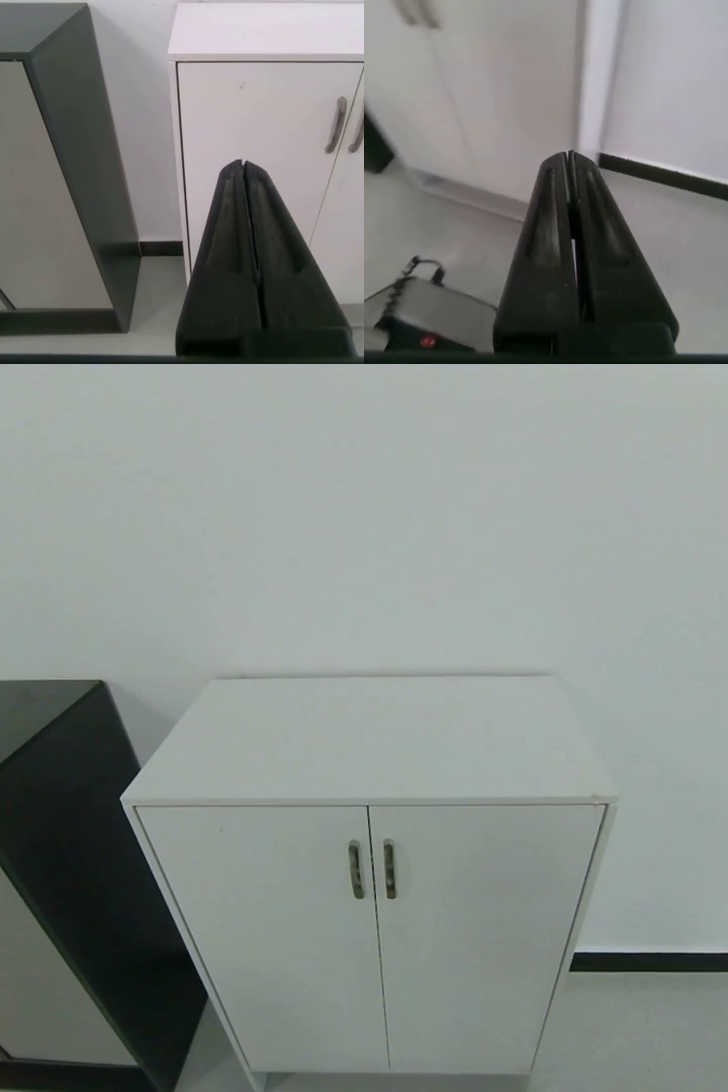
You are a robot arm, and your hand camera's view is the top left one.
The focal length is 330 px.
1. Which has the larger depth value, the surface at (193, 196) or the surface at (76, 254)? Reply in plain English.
The surface at (76, 254) is the farther one.
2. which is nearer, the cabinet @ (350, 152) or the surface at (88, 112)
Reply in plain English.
The cabinet @ (350, 152).
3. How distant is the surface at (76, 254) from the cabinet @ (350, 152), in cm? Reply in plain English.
About 54.4 cm.
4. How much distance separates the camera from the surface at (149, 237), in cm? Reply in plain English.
Looks like 103.3 cm.
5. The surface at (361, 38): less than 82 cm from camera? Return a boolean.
True
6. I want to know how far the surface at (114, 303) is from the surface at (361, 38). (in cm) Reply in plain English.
73.7 cm or so.
